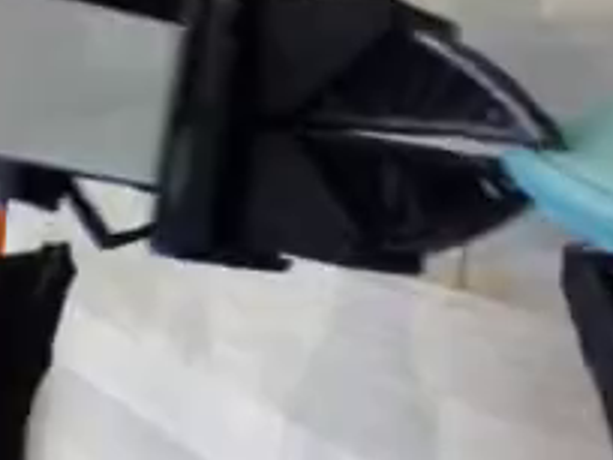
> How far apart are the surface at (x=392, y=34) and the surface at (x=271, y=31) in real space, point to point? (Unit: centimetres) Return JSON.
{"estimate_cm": 4.6}
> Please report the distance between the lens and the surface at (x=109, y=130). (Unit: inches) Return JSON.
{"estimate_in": 14.4}
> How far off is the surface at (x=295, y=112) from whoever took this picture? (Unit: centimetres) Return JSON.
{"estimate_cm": 35.4}
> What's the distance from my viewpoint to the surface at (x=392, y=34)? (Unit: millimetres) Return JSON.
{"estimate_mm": 335}
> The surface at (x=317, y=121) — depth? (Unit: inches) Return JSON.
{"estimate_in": 13.9}
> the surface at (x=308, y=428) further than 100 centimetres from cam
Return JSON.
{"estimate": false}
